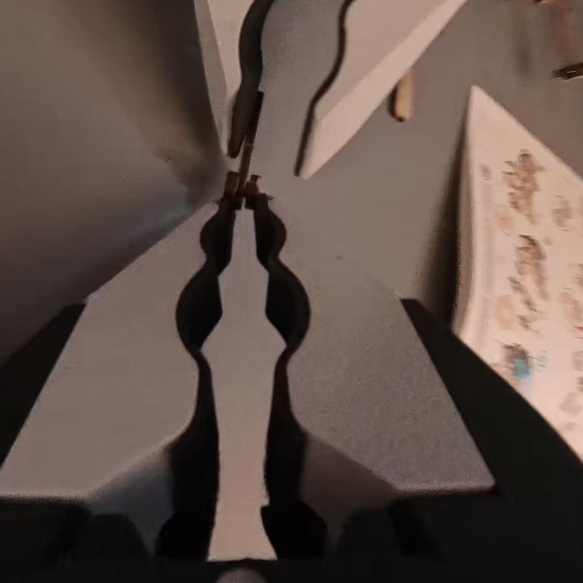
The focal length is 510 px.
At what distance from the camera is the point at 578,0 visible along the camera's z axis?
31.8 centimetres

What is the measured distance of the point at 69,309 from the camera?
9.1 cm

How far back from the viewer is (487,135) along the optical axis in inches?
9.79

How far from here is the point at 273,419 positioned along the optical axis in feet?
0.267

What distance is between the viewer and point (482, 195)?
23.4 centimetres

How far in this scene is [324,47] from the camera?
190 millimetres

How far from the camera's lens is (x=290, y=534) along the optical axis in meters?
0.174

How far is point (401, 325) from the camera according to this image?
3.64 inches

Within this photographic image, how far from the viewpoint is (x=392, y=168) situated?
8.33 inches

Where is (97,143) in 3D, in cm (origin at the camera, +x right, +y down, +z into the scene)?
(-5.5, -4.2, 13.7)
